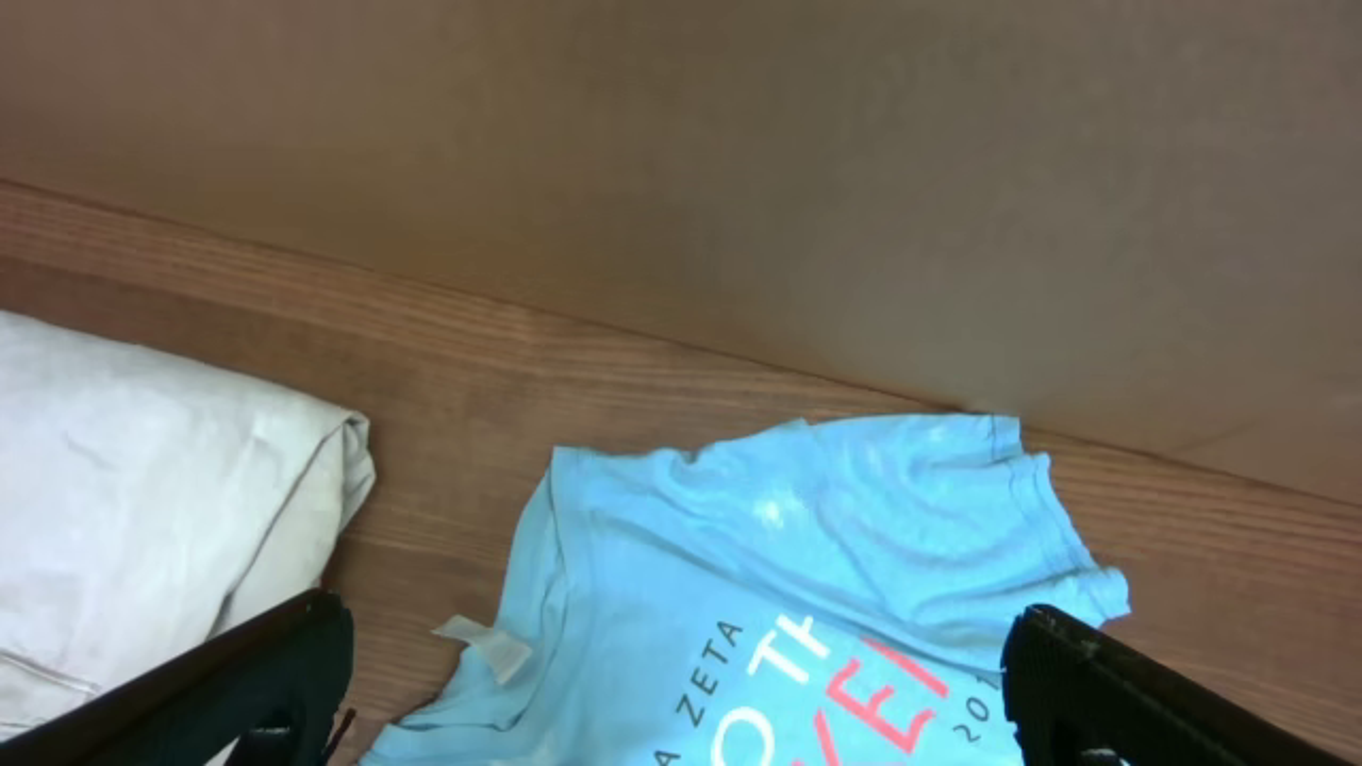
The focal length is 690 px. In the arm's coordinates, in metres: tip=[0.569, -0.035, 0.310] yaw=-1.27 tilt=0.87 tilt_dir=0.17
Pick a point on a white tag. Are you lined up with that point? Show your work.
White tag: pixel (503, 650)
Going straight down, the gripper lands at: (591, 663)
Offset right in the picture ~ -0.047 m
Offset up in the picture ~ 0.006 m
Picture right, in the arm's axes = (cos(yaw), sin(yaw)) = (cos(-1.27), sin(-1.27)) = (0.296, -0.955)
Picture up, in the arm's axes = (-sin(yaw), cos(yaw)) = (0.955, 0.296)
Move = offset right * picture right + offset up * picture up = -0.047 * (0.296, -0.955) + 0.006 * (0.955, 0.296) = (-0.008, 0.047) m
New position = tip + move = (0.569, -0.035) + (-0.008, 0.047) = (0.561, 0.012) m
Distance to move = sqrt((-0.008)**2 + 0.047**2) = 0.048 m
Lined up (within 0.02 m)? 0.048 >= 0.02, so no
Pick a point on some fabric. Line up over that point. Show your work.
Fabric: pixel (773, 584)
Going straight down, the gripper lands at: (591, 663)
Offset right in the picture ~ 0.105 m
Offset up in the picture ~ 0.044 m
Picture right, in the arm's axes = (cos(yaw), sin(yaw)) = (cos(-1.27), sin(-1.27)) = (0.296, -0.955)
Picture up, in the arm's axes = (-sin(yaw), cos(yaw)) = (0.955, 0.296)
Move = offset right * picture right + offset up * picture up = 0.105 * (0.296, -0.955) + 0.044 * (0.955, 0.296) = (0.073, -0.087) m
New position = tip + move = (0.569, -0.035) + (0.073, -0.087) = (0.642, -0.122) m
Distance to move = sqrt(0.073**2 + (-0.087)**2) = 0.114 m
Lined up before moving (within 0.02 m)? 0.114 >= 0.02, so no
